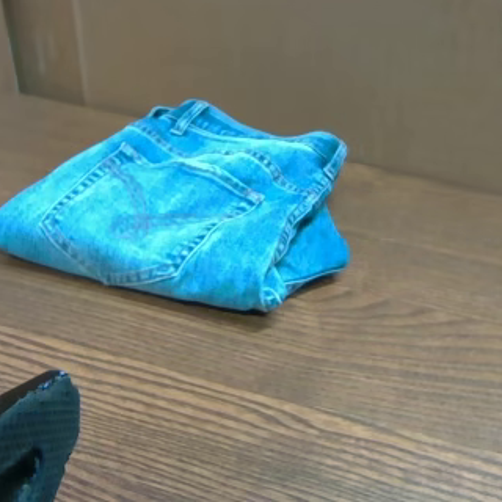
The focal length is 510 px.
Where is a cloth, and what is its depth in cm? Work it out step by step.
Position in the image: (181, 214)
Opposite edges: (52, 171), (337, 230)
Size in pixels = √((337 − 52)² + (230 − 171)²) = 291 px
Actual size ≈ 23.1 cm
Depth = focal length × actual size / size in pixels = 510 × 23.1 / 291 = 40.5 cm
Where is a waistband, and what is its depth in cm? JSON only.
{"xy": [198, 116], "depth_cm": 50.1}
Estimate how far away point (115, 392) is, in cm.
29.0
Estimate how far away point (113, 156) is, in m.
0.43
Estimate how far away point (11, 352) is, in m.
0.30
